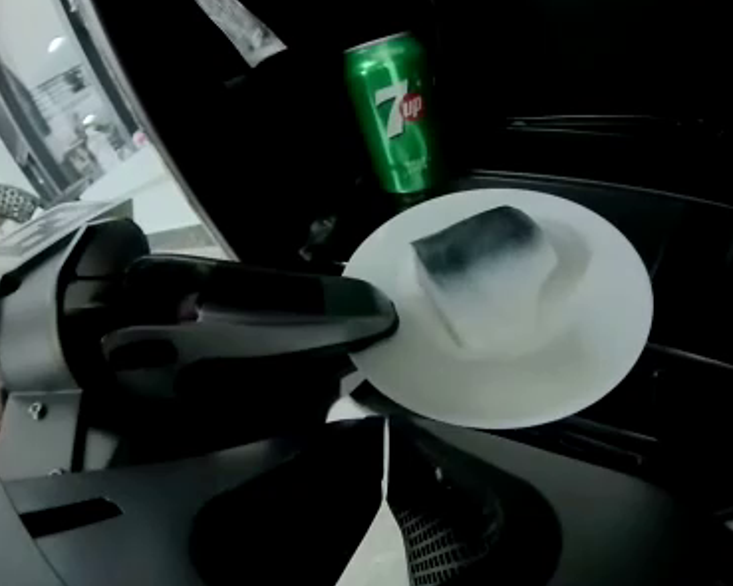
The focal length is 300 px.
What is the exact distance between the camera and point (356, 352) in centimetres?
10.8

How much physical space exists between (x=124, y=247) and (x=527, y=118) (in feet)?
1.15

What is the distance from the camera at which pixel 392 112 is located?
0.559 ft

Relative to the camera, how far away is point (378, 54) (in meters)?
0.15

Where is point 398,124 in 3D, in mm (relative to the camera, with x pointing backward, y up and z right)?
(-176, 109, 20)

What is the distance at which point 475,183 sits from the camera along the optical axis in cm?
21.0

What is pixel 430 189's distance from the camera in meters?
0.21

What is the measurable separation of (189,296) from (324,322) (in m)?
0.04

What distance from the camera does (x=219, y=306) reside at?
8.5 cm

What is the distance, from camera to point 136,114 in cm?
12.1

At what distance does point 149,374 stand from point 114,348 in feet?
0.04

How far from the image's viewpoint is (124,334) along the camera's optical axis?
7.1cm

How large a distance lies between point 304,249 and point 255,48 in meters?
0.13

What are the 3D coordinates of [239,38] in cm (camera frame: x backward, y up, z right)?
(-11.6, 12.5, -6.6)

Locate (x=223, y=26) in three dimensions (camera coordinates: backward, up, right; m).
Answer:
(-0.111, 0.131, -0.074)

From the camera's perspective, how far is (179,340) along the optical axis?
0.255 ft
